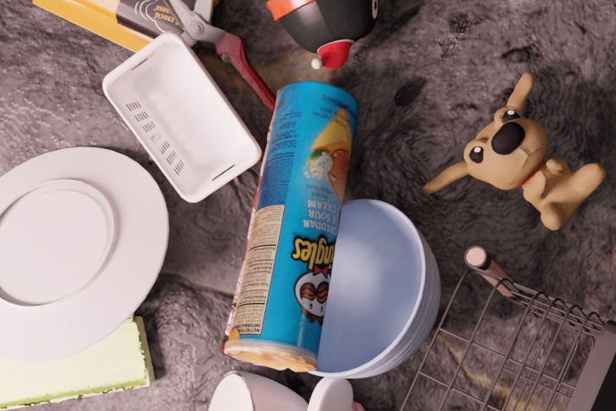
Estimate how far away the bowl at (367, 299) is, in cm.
65.2
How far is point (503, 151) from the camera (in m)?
0.587
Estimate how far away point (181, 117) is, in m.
0.646
